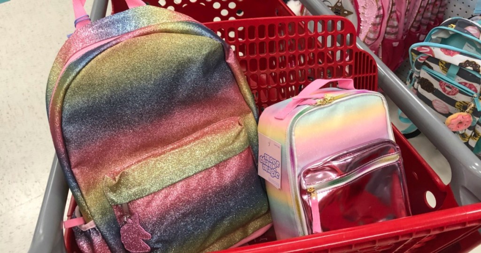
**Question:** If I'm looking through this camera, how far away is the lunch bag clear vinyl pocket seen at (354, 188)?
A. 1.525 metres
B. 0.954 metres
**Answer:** B

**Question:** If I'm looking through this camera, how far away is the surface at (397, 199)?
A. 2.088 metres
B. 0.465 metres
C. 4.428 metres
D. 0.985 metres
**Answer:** D

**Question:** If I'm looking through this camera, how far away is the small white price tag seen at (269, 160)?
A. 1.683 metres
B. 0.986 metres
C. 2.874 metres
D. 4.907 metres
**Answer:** B

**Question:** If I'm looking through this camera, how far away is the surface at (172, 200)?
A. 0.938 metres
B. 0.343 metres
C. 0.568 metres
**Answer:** A

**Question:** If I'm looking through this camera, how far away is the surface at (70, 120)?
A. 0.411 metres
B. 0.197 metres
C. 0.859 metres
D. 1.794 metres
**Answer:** C

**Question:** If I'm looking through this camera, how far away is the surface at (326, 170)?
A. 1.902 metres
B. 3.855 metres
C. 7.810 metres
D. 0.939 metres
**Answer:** D

